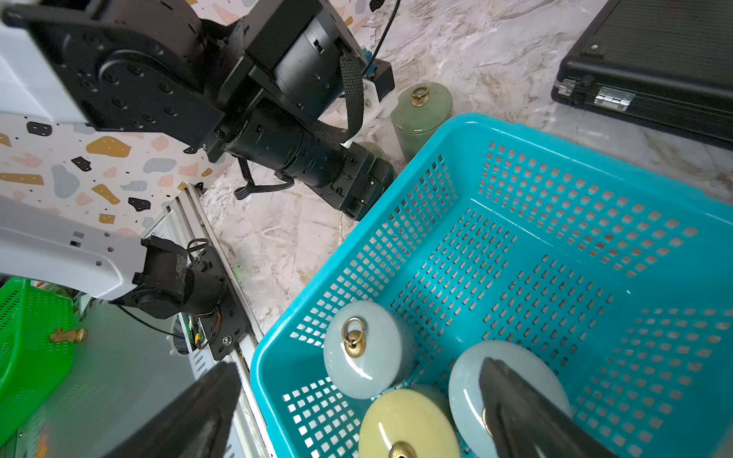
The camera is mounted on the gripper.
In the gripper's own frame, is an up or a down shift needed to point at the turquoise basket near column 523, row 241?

In the end effector's frame, pointing straight at the turquoise basket near column 523, row 241 requires the gripper to move down.

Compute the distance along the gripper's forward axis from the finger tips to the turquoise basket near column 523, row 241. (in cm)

The remaining forward travel before the fingers are even with the turquoise basket near column 523, row 241 is 20.6 centimeters.

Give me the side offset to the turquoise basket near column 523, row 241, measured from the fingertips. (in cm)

Laterally, the turquoise basket near column 523, row 241 lies away from the gripper tips by 19.1 centimeters right.

